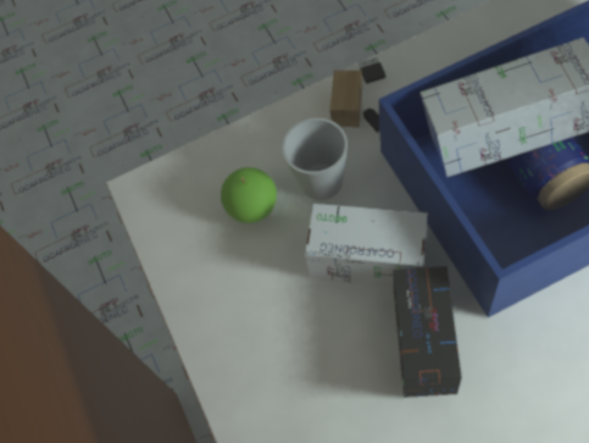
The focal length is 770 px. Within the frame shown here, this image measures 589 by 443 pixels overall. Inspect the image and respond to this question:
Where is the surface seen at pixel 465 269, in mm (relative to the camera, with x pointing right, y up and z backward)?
(198, -55, -893)

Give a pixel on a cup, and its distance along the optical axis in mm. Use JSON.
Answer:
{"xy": [316, 154], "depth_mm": 995}

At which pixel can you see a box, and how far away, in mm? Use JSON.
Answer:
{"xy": [517, 106], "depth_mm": 841}

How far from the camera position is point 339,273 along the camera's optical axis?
918 millimetres

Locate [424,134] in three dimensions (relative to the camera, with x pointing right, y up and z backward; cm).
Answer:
(17.2, 11.4, -101.3)

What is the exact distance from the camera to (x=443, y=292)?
2.763ft

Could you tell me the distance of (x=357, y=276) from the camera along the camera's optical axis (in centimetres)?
91.6

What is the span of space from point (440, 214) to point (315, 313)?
0.190m

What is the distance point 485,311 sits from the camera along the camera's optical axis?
0.893 metres

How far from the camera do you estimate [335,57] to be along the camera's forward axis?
7.383 ft

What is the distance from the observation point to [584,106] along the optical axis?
853mm

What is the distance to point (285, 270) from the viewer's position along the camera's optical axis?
0.955 m

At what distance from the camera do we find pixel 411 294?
84.5 centimetres

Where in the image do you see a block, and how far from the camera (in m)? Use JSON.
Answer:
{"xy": [346, 98], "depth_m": 1.006}
